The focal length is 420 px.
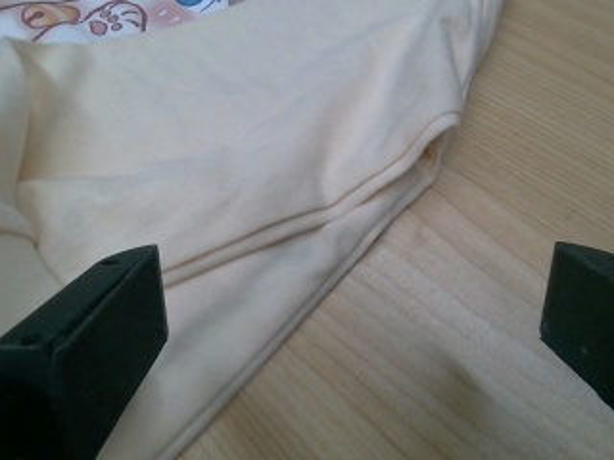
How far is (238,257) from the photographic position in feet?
0.417

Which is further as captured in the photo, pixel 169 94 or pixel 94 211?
pixel 169 94

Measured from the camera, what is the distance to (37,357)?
0.178 feet

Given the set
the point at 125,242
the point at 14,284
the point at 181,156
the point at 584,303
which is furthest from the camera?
the point at 181,156

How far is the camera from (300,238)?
0.429 ft

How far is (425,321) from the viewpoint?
0.123 metres

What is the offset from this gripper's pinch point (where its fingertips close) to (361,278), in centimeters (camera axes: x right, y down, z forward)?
(0.6, 0.7, 1.8)

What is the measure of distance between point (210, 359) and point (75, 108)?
111 millimetres

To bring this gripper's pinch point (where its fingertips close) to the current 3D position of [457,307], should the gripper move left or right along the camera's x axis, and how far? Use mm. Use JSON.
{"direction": "right", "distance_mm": 35}

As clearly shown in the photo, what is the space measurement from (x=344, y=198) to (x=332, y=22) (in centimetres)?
10.0

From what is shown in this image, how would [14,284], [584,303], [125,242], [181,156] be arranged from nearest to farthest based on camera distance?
1. [584,303]
2. [14,284]
3. [125,242]
4. [181,156]

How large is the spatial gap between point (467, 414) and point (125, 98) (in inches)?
6.27

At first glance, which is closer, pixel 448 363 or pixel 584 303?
pixel 584 303

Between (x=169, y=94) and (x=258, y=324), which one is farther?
(x=169, y=94)

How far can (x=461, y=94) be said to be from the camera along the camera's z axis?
0.453 ft

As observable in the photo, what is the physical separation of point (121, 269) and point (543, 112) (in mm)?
168

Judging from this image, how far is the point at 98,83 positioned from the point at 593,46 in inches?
8.52

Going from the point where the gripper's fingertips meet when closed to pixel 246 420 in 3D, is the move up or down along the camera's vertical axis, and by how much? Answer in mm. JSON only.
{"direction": "down", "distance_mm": 42}

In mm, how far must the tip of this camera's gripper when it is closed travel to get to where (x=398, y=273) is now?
27

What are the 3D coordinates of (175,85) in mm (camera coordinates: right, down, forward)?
(-52, -58, 166)

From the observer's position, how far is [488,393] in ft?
0.372

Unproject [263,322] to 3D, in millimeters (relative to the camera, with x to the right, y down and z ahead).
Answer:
(-12, 27, 119)

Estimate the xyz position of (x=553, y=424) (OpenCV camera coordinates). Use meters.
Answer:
(0.066, 0.052, 0.109)

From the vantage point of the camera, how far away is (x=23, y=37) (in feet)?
0.597

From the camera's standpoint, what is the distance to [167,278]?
0.122 meters

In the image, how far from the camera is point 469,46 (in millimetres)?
157

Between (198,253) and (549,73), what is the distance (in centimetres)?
16.6
